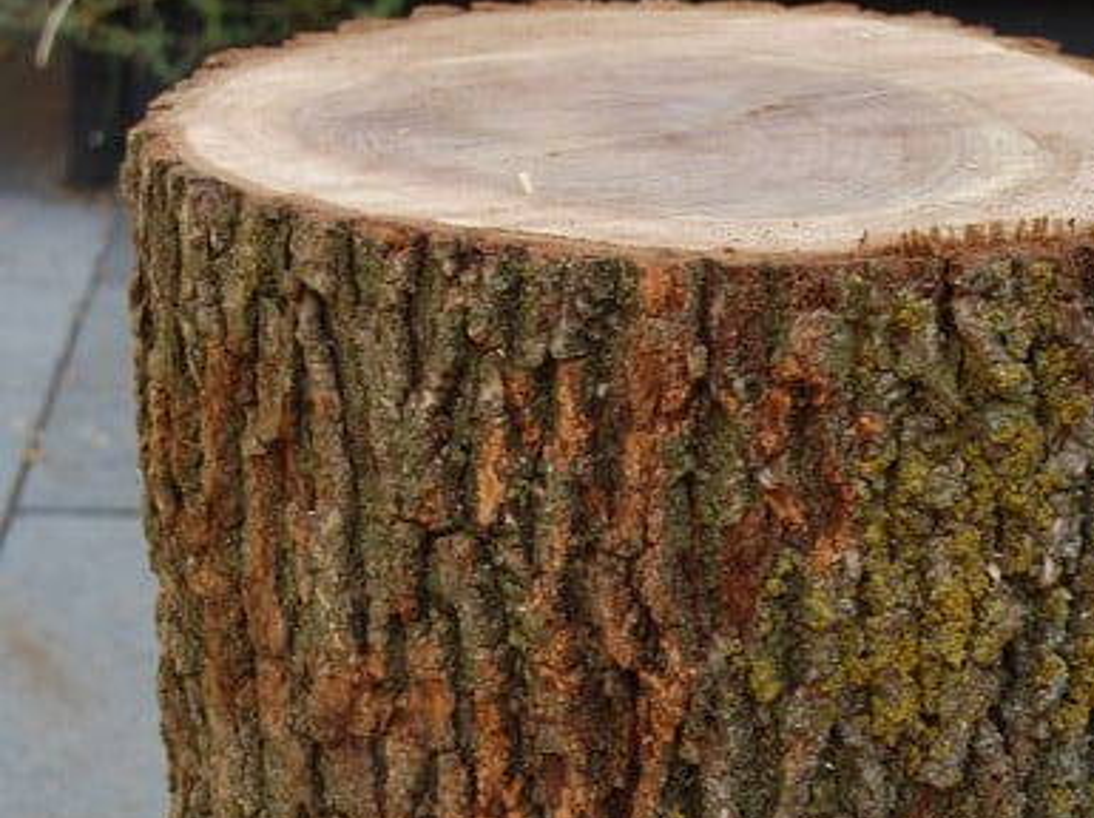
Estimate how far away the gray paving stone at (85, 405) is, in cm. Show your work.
Edges: (105, 282), (105, 512)
Physical size ≈ 38.3 cm
Size in the image = 512 - 282 = 230 px
Focal length ≈ 3150 px
Depth = focal length * physical size / size in the image = 3150 * 38.3 / 230 = 524.5 cm
